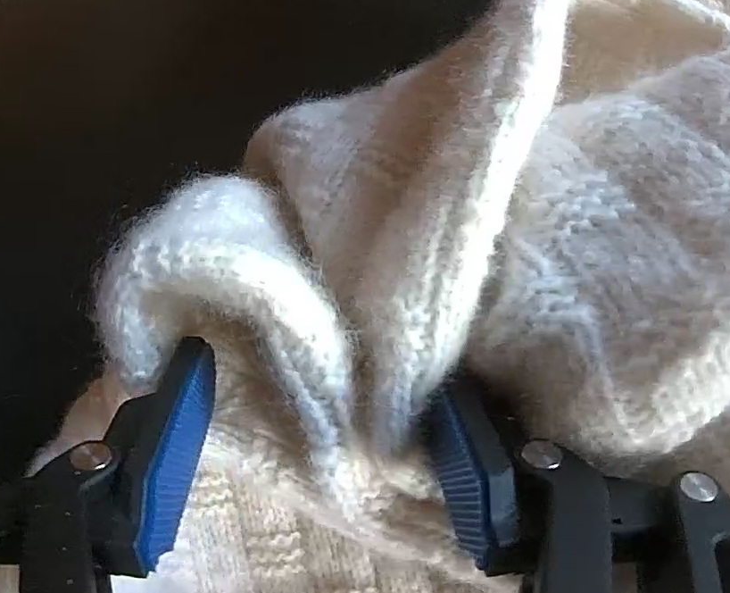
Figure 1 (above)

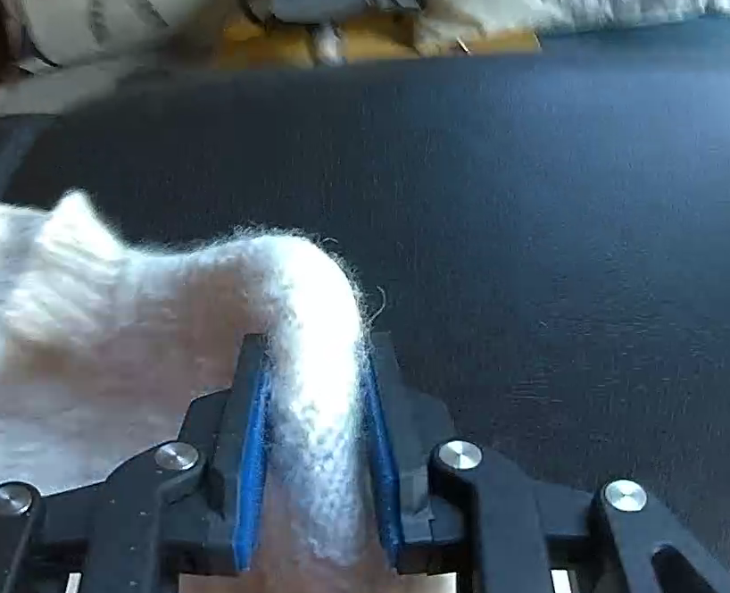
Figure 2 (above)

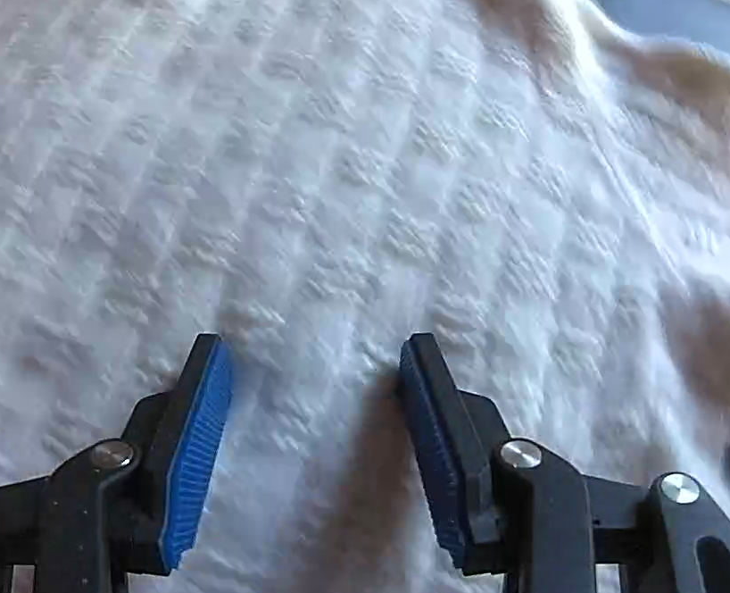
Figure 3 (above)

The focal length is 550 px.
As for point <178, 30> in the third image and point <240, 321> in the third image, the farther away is point <178, 30> in the third image.
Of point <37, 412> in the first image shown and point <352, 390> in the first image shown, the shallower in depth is point <352, 390> in the first image shown.
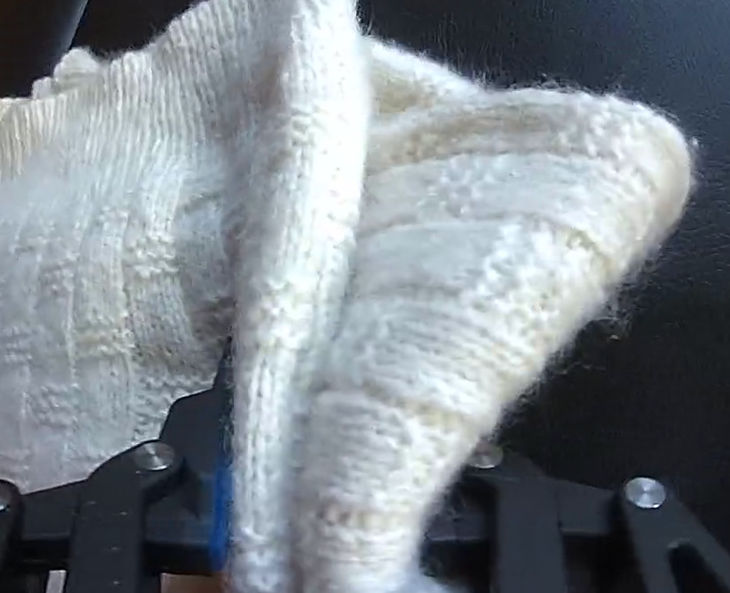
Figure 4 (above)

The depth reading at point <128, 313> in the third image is 4.9 inches.
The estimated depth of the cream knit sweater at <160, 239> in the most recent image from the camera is 5.1 inches.
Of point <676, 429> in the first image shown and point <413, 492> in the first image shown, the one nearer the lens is point <676, 429> in the first image shown.
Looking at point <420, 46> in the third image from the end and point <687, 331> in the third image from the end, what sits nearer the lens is point <687, 331> in the third image from the end.
